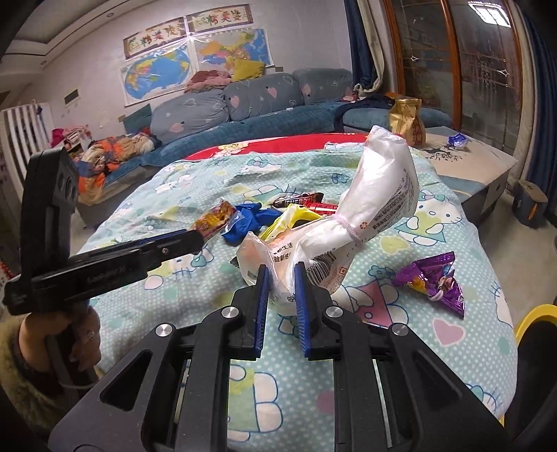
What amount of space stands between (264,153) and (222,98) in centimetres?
226.0

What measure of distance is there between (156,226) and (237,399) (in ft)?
1.13

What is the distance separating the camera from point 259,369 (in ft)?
0.47

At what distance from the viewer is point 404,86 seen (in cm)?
191.9

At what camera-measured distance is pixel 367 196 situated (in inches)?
5.54

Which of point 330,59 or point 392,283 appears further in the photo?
point 330,59

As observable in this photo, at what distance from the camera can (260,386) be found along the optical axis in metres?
0.13

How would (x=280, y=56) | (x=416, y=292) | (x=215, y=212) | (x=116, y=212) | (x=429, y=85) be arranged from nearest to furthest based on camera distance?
1. (x=416, y=292)
2. (x=215, y=212)
3. (x=116, y=212)
4. (x=429, y=85)
5. (x=280, y=56)

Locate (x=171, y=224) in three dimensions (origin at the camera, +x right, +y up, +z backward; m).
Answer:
(-0.195, -0.005, -0.357)

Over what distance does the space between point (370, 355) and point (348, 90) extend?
318.6cm

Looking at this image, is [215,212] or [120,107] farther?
[120,107]

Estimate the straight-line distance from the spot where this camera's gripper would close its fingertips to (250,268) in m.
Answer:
0.02

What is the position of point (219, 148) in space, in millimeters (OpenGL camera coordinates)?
(-222, 275, -760)

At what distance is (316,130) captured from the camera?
1962 millimetres

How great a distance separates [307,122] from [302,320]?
2.12 meters

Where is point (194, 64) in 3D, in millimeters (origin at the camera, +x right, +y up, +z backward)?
(-1086, 2033, -2067)

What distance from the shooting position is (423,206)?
25.7 cm

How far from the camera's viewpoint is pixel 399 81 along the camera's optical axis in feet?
6.25

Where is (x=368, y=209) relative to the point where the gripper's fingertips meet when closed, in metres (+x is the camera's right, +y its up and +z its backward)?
(0.061, 0.045, -0.009)

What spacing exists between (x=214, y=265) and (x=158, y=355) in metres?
0.21

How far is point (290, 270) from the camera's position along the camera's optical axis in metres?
0.13

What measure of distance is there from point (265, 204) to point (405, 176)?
9.06 inches

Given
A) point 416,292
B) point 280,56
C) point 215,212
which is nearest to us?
point 416,292

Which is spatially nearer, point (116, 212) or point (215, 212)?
point (215, 212)

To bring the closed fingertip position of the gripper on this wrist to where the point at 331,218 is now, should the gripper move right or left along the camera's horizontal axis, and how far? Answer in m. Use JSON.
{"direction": "right", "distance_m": 0.037}

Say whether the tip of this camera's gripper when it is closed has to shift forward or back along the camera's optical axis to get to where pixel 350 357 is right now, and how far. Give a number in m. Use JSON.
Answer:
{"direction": "back", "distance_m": 0.075}

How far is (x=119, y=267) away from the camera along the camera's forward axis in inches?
3.80
